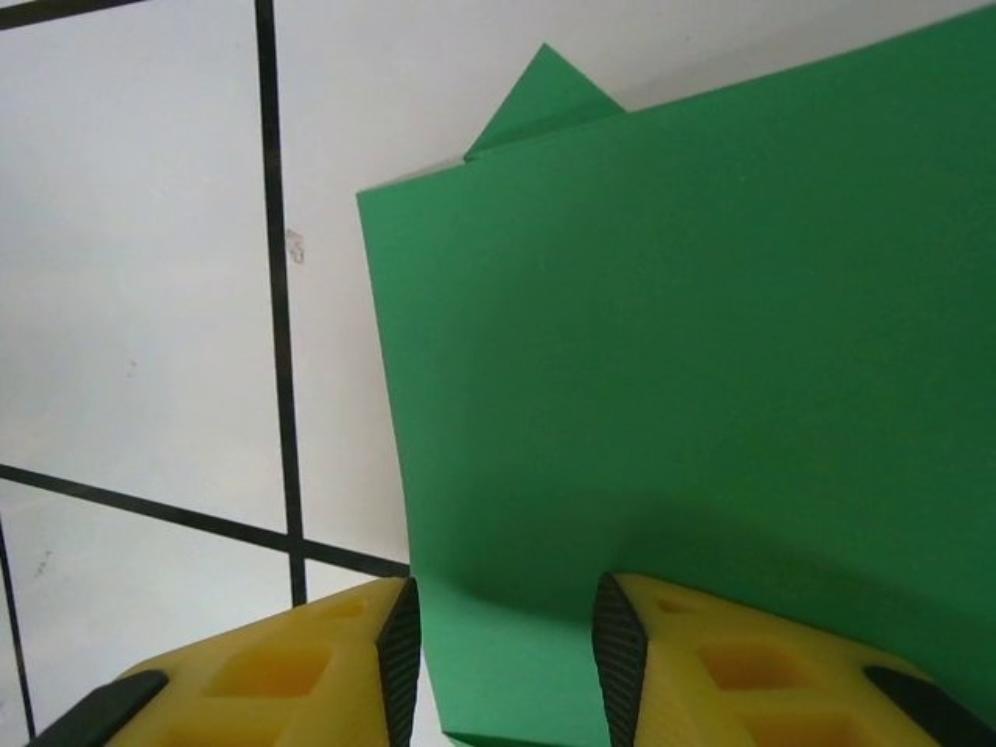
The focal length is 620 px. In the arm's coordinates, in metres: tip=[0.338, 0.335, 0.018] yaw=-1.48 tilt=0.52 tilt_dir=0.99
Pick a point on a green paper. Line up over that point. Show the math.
Green paper: pixel (701, 343)
Going straight down, the gripper lands at: (523, 592)
Gap right in the image ~ 0.026 m
Gap up in the image ~ 0.041 m
Image right, in the arm's axes = (cos(yaw), sin(yaw)) = (cos(-1.48), sin(-1.48)) = (0.091, -0.996)
Image up, in the arm's axes = (-sin(yaw), cos(yaw)) = (0.996, 0.091)
Move = gap right * image right + gap up * image up = 0.026 * (0.091, -0.996) + 0.041 * (0.996, 0.091) = (0.043, -0.022) m
New position = tip + move = (0.338, 0.335) + (0.043, -0.022) = (0.381, 0.313) m
Length of the move = sqrt(0.043**2 + (-0.022)**2) = 0.048 m
Lined up already (within 0.02 m)? 0.048 >= 0.02, so no
